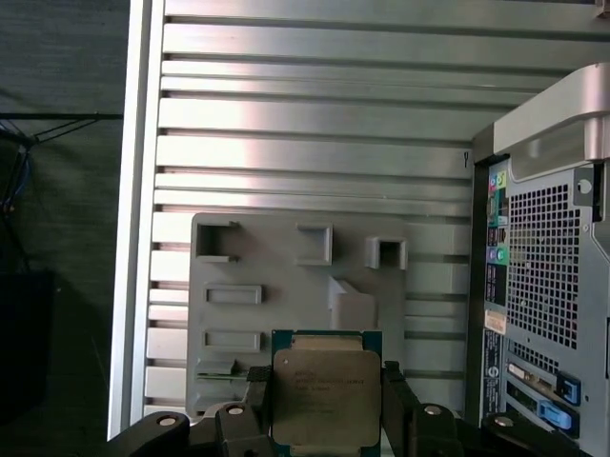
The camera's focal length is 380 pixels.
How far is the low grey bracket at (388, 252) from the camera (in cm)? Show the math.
Real span ≈ 4.1 cm
Edge pixels: (365, 252), (407, 253)
Apparent span = √((407 - 365)² + (253 - 252)²) = 42 px
Distance = focal length · real span / apparent span = 380 · 4.1 / 42 = 37.1 cm
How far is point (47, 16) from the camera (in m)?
1.289
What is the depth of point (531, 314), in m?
0.297
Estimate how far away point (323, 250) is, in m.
0.382
